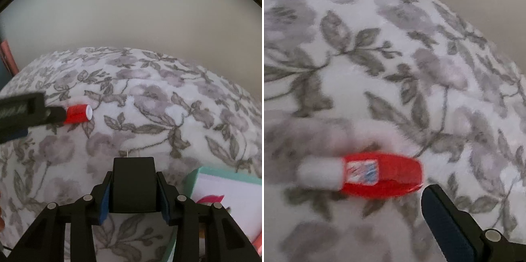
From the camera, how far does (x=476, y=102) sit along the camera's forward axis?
0.236 metres

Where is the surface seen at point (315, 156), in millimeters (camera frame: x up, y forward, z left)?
(-15, 132, 46)

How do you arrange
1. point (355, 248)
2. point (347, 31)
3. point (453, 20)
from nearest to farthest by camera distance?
point (355, 248) < point (347, 31) < point (453, 20)

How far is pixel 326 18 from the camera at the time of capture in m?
0.186

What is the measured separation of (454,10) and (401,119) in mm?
251

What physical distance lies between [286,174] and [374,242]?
6.8 centimetres

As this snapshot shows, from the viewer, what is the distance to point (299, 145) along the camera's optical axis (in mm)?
128

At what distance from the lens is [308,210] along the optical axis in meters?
0.122

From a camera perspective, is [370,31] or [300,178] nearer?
[300,178]

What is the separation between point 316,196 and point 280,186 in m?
0.022

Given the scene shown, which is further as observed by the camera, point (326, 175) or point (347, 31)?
point (347, 31)

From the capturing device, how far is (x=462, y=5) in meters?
0.322

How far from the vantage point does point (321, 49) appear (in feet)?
0.554

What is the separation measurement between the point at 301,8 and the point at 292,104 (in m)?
0.101

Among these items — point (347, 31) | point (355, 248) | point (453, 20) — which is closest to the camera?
point (355, 248)

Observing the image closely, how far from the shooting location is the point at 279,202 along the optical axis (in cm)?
11.5

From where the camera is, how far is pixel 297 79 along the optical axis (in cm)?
14.9

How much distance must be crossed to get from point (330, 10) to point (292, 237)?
0.189 meters

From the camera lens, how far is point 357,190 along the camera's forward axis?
0.423 feet

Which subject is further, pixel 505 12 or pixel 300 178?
pixel 505 12

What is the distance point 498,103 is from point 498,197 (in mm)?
111

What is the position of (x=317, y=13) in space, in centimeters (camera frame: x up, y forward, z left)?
(10.5, 18.4, 6.4)

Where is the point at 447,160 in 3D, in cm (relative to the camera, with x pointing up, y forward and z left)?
(-2.2, 18.2, -4.2)
